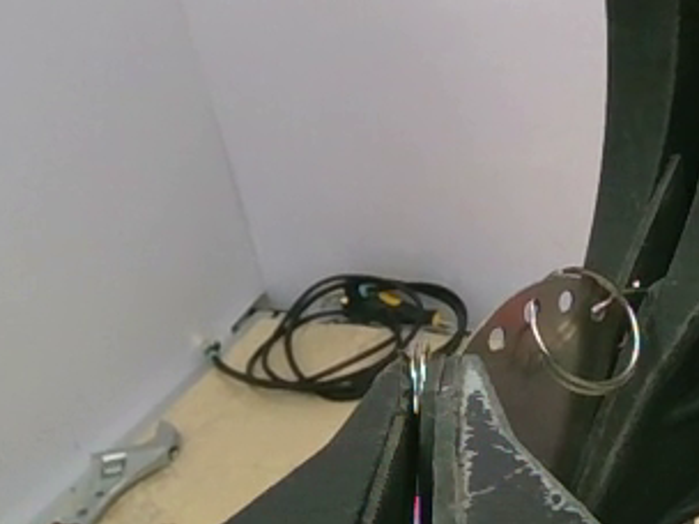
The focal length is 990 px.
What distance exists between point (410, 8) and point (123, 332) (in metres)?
0.374

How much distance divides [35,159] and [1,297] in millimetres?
110

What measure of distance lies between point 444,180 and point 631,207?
0.696m

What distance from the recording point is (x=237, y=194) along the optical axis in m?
1.018

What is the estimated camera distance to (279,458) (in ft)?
2.608

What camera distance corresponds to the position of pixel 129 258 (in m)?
0.899

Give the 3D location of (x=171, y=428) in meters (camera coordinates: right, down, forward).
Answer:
(-0.143, 0.136, 0.850)

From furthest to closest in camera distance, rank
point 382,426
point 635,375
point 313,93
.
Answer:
point 313,93, point 635,375, point 382,426

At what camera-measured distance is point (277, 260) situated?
41.14 inches

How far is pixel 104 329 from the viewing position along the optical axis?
2.887ft

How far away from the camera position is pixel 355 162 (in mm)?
929

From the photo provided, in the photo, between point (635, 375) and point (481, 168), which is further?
point (481, 168)

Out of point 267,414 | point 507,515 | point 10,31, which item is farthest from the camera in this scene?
point 267,414

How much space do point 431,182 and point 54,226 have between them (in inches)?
12.54

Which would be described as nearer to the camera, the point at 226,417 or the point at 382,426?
the point at 382,426

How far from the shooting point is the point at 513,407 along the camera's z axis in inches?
7.15

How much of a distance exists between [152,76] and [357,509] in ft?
2.809

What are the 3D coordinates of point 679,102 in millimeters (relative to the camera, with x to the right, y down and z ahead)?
(65, -32, 188)

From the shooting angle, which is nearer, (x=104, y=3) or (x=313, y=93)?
(x=104, y=3)

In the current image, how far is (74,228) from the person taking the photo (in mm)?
844

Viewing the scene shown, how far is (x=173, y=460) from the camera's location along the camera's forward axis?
82.6 centimetres

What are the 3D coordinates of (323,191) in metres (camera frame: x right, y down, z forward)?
(-0.023, -0.069, 0.967)

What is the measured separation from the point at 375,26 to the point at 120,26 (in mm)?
219
